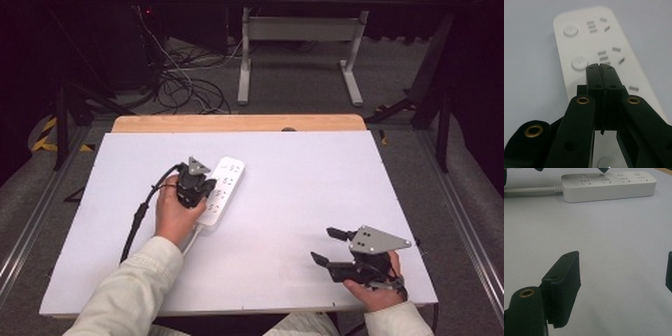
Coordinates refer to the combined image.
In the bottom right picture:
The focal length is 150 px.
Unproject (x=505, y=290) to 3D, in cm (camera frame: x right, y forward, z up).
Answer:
(-9.0, 17.9, -4.2)

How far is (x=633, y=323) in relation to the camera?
148 millimetres

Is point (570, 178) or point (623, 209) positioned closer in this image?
point (623, 209)

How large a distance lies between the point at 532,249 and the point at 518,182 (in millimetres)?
229

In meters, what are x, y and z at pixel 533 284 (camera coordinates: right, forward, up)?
(-0.062, 0.183, -0.037)

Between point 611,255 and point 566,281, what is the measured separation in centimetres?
14.3

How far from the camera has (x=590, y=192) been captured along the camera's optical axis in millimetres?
300

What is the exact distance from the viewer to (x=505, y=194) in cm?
32.9

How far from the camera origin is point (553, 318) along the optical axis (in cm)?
7.2

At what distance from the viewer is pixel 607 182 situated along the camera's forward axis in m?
0.307

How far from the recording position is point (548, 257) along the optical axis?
0.211 m

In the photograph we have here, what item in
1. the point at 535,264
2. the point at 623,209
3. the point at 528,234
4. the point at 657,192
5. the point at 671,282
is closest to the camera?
the point at 671,282

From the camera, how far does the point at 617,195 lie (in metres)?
0.314

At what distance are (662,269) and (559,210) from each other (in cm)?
20.6

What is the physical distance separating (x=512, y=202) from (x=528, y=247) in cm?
13.6

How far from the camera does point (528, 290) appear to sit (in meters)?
0.070

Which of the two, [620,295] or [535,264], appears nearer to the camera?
[620,295]

